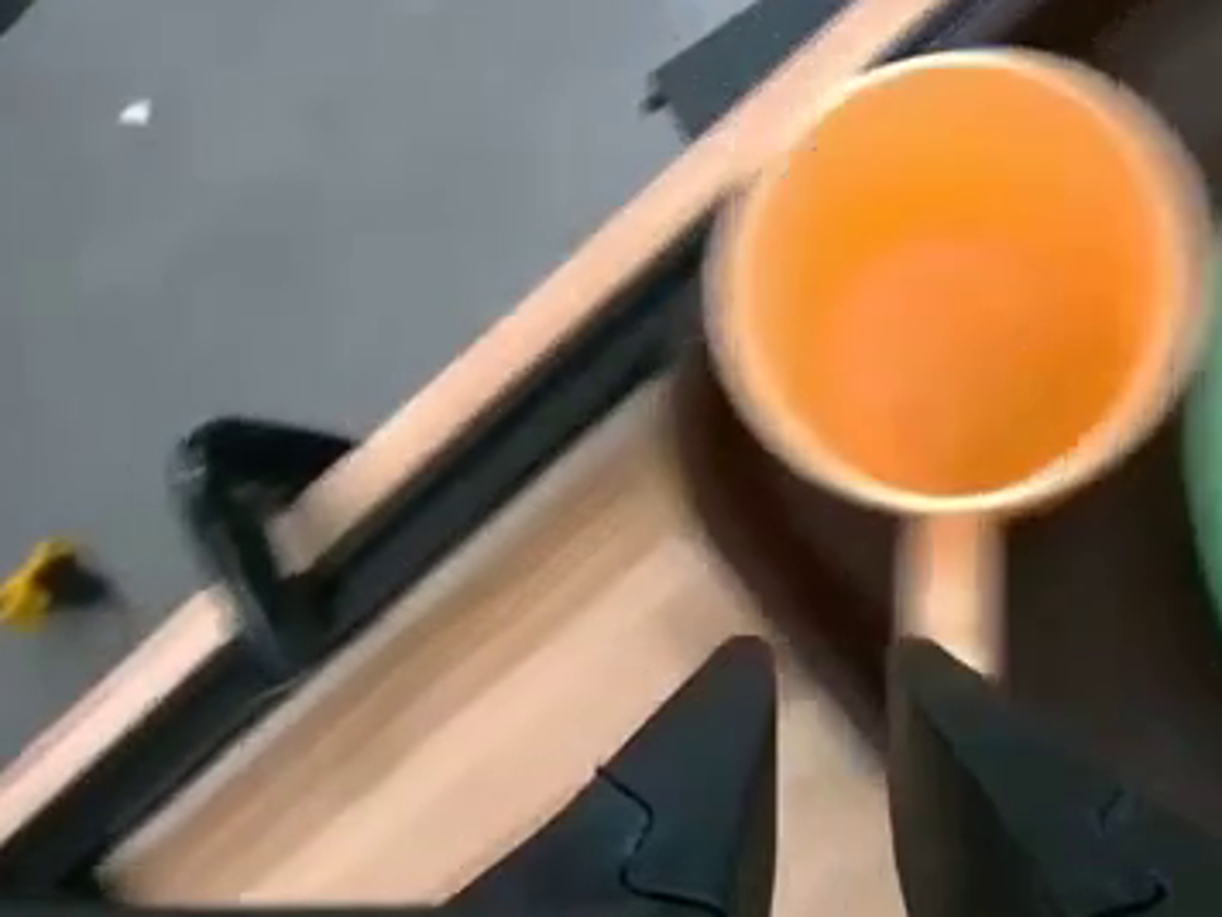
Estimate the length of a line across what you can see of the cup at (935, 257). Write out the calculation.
Actual size ≈ 8.6 cm
Opposite edges: (801, 138), (1143, 441)
Size in the image = √((1143 - 801)² + (441 - 138)²) = 457 px
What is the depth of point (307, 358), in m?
1.357
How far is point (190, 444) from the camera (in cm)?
31.1
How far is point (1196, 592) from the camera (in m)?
0.274
